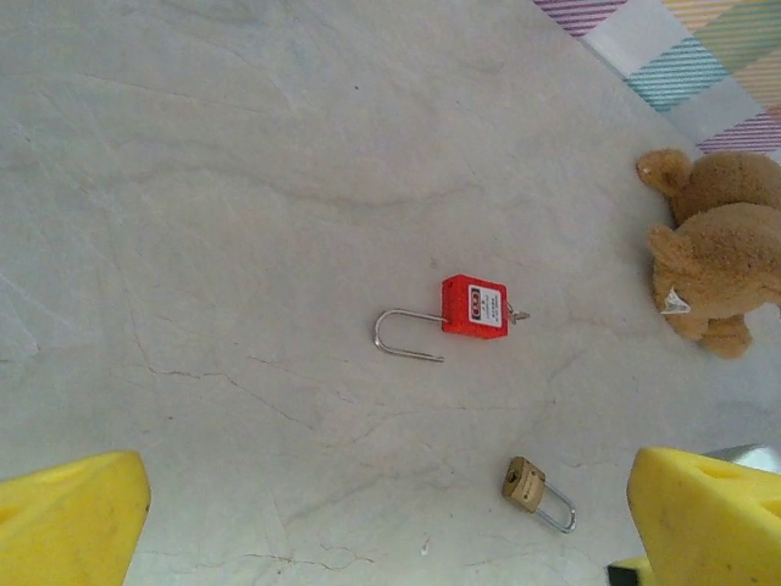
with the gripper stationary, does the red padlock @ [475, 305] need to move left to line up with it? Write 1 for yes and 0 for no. 1
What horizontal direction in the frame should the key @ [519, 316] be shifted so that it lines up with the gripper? left
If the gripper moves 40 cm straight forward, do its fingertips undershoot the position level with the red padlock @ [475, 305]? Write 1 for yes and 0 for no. 0
